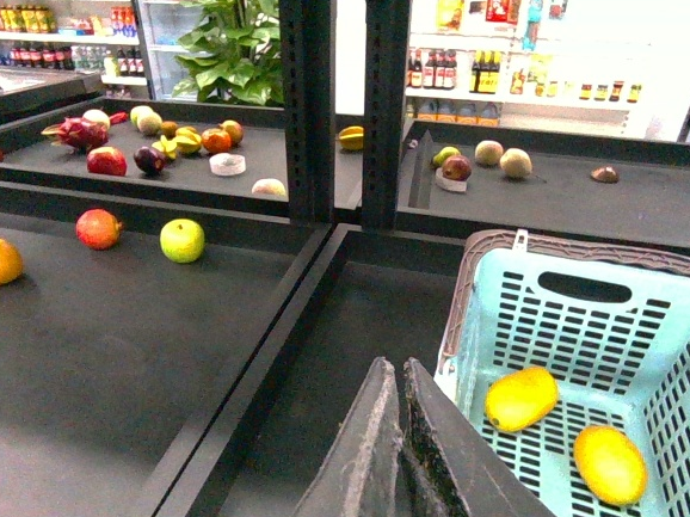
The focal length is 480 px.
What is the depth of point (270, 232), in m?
0.936
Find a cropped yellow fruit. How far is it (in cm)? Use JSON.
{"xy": [525, 394], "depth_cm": 57.0}
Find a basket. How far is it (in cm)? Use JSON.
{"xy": [634, 343], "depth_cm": 59.1}
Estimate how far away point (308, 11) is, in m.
0.758
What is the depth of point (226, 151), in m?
1.476
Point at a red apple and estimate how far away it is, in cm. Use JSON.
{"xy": [104, 159], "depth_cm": 124.1}
